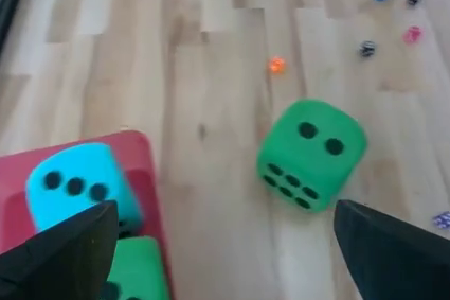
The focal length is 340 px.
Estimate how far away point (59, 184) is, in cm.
29.1
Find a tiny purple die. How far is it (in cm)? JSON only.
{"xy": [445, 219], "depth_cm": 34.2}
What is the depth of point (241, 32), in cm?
46.7
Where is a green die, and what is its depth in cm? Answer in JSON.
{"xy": [313, 147], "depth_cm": 30.0}
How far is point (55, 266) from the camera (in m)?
0.069
